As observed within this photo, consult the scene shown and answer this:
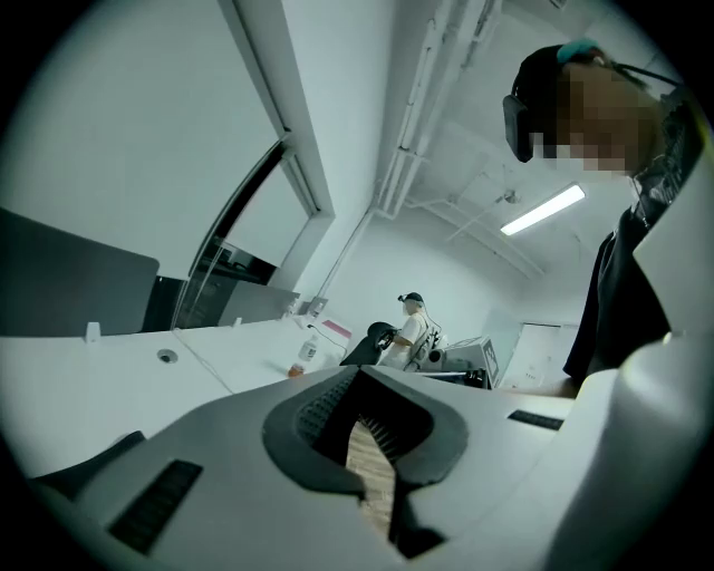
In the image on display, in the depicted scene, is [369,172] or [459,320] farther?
[459,320]

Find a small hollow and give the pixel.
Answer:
(359, 416)

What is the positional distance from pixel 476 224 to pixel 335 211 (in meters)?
2.888

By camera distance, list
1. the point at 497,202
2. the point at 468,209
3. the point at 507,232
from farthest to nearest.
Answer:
1. the point at 468,209
2. the point at 507,232
3. the point at 497,202

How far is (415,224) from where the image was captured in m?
2.927

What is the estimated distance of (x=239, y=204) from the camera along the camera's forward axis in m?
0.737

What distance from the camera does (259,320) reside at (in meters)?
0.965

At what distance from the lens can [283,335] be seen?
3.391 feet

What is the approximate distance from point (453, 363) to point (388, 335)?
84.5cm

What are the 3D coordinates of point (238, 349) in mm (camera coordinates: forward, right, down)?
(596, -504, 274)

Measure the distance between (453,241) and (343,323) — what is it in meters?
2.547

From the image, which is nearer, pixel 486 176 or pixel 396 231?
pixel 486 176

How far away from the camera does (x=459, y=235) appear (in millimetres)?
2932

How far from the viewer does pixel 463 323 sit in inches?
109.09

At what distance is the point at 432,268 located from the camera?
285.0 cm

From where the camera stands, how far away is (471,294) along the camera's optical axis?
2824 millimetres

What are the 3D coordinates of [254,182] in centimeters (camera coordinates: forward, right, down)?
(75.4, -56.5, -56.2)

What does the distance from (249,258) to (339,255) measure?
156.0cm
